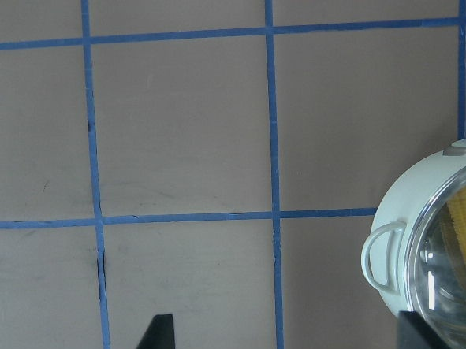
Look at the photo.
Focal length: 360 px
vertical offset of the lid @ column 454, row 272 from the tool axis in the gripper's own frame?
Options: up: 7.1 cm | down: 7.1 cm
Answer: down: 7.1 cm
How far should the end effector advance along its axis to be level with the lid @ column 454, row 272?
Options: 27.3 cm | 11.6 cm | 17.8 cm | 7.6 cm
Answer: 27.3 cm
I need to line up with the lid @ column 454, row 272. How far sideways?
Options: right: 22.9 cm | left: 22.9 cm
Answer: right: 22.9 cm
